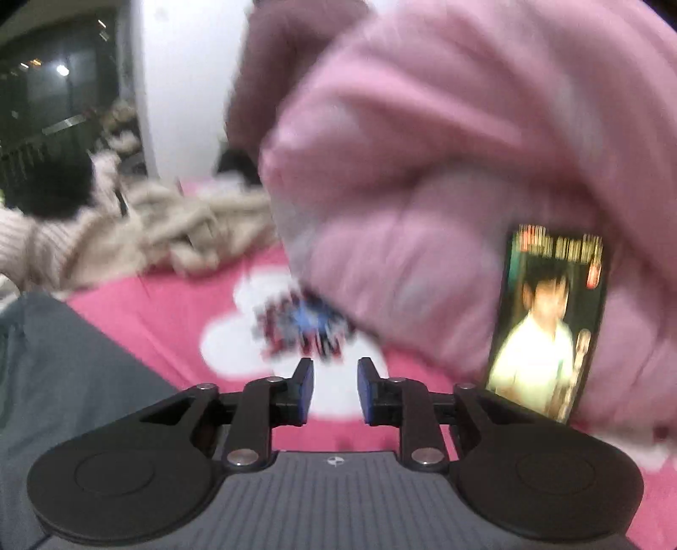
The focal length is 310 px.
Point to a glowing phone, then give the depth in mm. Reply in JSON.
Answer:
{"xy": [550, 321], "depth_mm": 173}

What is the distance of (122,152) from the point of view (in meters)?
1.512

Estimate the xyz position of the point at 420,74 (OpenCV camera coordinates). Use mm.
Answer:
(54, -140, 162)

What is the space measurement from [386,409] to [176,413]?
60 millimetres

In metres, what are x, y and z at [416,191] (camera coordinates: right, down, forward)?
(0.062, -0.078, 0.230)

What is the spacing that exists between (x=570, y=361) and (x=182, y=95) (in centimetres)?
191.6

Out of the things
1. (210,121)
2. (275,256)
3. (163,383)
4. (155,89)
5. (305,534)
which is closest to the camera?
(305,534)

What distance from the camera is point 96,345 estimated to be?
243mm

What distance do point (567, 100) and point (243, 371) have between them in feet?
0.998

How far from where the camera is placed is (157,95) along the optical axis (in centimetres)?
125.3

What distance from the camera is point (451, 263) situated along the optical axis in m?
0.207

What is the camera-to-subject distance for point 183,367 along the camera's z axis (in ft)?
0.839

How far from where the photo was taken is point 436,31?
0.141 m

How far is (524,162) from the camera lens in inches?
6.45

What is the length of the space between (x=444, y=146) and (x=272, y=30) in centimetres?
58.7

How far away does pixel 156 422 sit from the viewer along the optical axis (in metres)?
0.067

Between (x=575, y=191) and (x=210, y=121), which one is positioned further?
(x=210, y=121)

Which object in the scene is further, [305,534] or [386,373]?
[386,373]
